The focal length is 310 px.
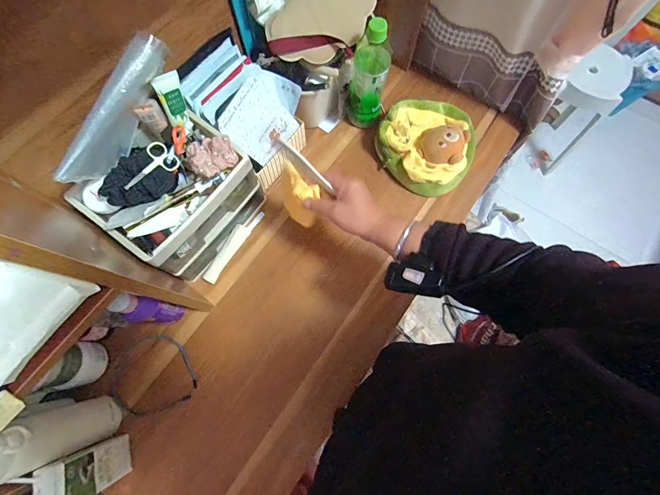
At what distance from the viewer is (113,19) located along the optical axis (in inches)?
14.83

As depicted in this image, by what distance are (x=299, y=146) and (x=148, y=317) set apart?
0.400 metres

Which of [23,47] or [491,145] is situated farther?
[491,145]

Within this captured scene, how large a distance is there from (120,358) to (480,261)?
0.580 m

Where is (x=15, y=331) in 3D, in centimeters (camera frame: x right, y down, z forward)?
(-23.6, 6.3, 23.6)

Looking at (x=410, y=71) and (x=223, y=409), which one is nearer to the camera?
(x=223, y=409)

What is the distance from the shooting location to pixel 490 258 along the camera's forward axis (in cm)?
35.9

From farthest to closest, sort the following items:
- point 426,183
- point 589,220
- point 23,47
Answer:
1. point 589,220
2. point 426,183
3. point 23,47

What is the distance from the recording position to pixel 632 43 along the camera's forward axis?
134.7cm

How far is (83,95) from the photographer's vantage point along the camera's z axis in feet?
1.290

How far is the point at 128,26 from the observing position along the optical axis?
0.388m

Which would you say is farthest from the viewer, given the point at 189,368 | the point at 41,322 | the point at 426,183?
the point at 426,183

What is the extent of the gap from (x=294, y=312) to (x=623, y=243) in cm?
153.0

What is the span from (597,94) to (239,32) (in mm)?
1210

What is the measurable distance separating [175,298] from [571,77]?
1.412 metres

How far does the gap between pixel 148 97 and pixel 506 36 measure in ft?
1.920

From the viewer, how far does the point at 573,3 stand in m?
0.452

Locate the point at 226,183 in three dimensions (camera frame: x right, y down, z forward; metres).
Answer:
(-0.162, -0.101, 0.493)

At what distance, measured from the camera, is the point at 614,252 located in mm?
1353

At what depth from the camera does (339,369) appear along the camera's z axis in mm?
542

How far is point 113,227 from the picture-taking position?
426 mm

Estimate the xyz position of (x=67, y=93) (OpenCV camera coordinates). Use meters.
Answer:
(-0.318, -0.186, 0.380)

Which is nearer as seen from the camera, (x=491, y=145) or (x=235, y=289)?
(x=235, y=289)
